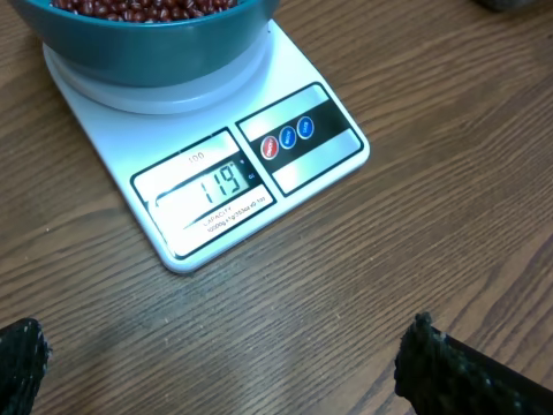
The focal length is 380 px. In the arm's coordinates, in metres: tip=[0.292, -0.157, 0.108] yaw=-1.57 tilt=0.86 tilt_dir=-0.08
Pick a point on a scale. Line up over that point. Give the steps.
Scale: at (320, 138)
Spot straight below the gripper: (207, 353)
Gap right in the image ≈ 0.067 m
Gap up in the image ≈ 0.127 m
Image right, in the arm's axes = (cos(yaw), sin(yaw)) = (cos(-1.57), sin(-1.57)) = (0.001, -1.000)
Image up, in the arm's axes = (-sin(yaw), cos(yaw)) = (1.000, 0.001)
Move = gap right × image right + gap up × image up = 0.067 × (0.001, -1.000) + 0.127 × (1.000, 0.001) = (0.127, -0.067) m
New position = tip + move = (0.292, -0.157) + (0.127, -0.067) = (0.419, -0.224) m
Distance to move = √(0.127² + (-0.067)²) = 0.144 m
Lined up before the move (within 0.02 m)? 0.144 ≥ 0.02, so no
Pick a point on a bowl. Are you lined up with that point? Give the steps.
Bowl: at (149, 47)
Spot straight below the gripper: (207, 353)
Gap right in the image ≈ -0.033 m
Gap up in the image ≈ 0.120 m
Image right, in the arm's axes = (cos(yaw), sin(yaw)) = (cos(-1.57), sin(-1.57)) = (0.001, -1.000)
Image up, in the arm's axes = (-sin(yaw), cos(yaw)) = (1.000, 0.001)
Move = gap right × image right + gap up × image up = -0.033 × (0.001, -1.000) + 0.120 × (1.000, 0.001) = (0.120, 0.033) m
New position = tip + move = (0.292, -0.157) + (0.120, 0.033) = (0.412, -0.124) m
Distance to move = √(0.120² + 0.033²) = 0.124 m
Lined up (within 0.02 m)? 0.124 ≥ 0.02, so no
